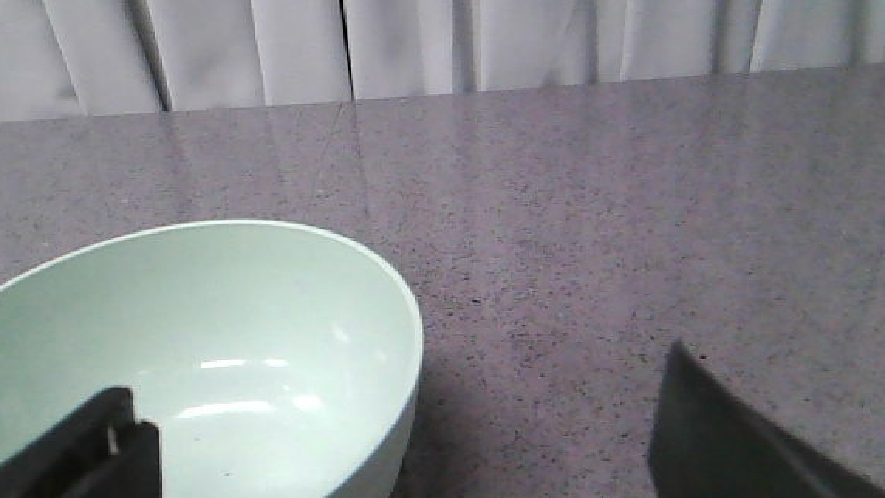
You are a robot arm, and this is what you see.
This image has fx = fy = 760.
Input: how far sideways is the bowl @ (263,337) from the tool tip
[cm] Return JSON. Count left as positive.
Output: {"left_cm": 6.5}
Input: So how far away from us is the bowl @ (263,337) in this picture? [cm] Return JSON.
Output: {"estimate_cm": 37.5}
